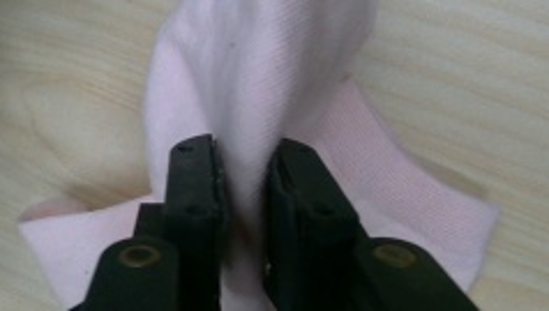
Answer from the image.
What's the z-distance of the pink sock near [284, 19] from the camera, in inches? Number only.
3.4
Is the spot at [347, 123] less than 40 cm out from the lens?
Yes.
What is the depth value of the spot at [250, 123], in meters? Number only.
0.093
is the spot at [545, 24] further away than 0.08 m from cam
Yes.
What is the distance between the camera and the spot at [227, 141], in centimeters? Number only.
9.8
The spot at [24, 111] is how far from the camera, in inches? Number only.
6.5
